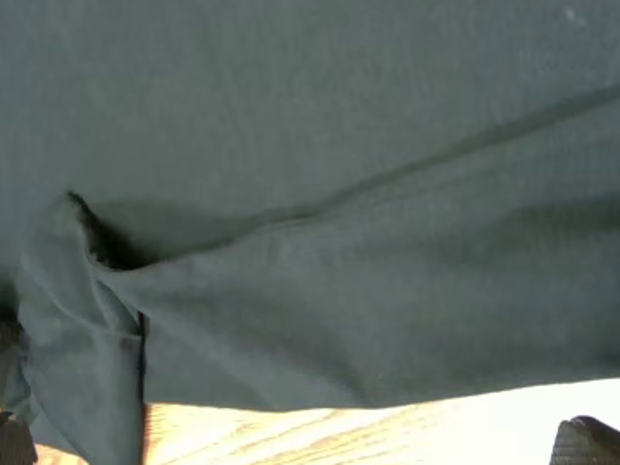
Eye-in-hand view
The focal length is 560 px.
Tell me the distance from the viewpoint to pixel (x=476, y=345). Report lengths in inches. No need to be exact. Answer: 10 inches
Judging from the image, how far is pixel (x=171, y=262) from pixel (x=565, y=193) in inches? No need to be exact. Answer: 9 inches
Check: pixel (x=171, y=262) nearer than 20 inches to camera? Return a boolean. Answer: True
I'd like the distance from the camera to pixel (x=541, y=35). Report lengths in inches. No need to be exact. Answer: 9 inches
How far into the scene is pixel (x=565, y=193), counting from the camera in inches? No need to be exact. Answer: 9 inches
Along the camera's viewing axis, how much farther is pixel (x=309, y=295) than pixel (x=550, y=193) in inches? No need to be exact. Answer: 3 inches
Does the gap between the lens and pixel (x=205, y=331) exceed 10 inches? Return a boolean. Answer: True
